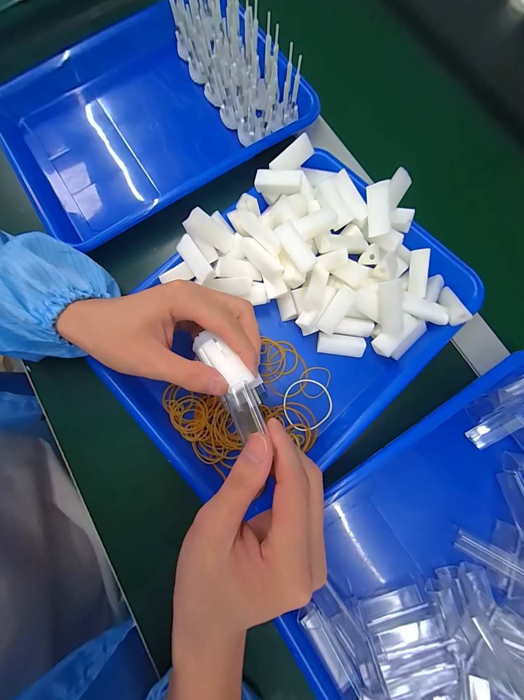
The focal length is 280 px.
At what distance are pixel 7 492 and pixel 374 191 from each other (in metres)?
0.46

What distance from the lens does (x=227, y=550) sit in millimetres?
155

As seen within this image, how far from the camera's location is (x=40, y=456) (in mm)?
342

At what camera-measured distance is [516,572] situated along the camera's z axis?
0.23m

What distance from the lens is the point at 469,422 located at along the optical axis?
26.7 centimetres

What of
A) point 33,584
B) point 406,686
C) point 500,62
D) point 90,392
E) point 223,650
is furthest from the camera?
point 500,62

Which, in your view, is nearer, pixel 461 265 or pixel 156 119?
pixel 461 265

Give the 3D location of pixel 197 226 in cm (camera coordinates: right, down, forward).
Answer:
(-6.0, -11.6, 26.4)

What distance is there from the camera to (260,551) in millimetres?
149

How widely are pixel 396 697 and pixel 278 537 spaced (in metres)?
0.20

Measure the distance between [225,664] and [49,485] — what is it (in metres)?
0.29

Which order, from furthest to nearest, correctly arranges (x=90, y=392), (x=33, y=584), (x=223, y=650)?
(x=90, y=392)
(x=33, y=584)
(x=223, y=650)

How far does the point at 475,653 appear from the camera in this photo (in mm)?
210

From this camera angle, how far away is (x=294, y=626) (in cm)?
22.8

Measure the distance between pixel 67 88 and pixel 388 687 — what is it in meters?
0.69

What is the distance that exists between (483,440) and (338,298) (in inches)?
7.34

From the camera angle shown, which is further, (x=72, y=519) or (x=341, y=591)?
(x=72, y=519)

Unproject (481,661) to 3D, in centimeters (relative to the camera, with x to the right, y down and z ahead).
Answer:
(16.1, 22.9, 20.7)

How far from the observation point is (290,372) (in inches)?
11.18

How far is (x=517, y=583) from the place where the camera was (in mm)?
227

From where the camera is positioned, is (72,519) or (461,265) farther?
(72,519)

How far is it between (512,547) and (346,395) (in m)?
0.18

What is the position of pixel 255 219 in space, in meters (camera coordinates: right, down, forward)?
(-0.007, -0.124, 0.268)
